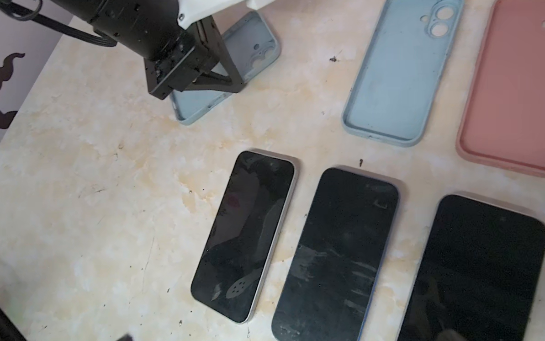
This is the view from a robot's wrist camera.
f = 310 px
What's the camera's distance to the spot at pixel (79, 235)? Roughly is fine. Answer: 16 in
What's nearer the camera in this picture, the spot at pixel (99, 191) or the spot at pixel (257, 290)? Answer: the spot at pixel (257, 290)
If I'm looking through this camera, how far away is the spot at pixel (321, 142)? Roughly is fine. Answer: 12 in
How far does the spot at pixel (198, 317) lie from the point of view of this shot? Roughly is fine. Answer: 12 in
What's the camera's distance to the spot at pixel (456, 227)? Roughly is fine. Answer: 9 in
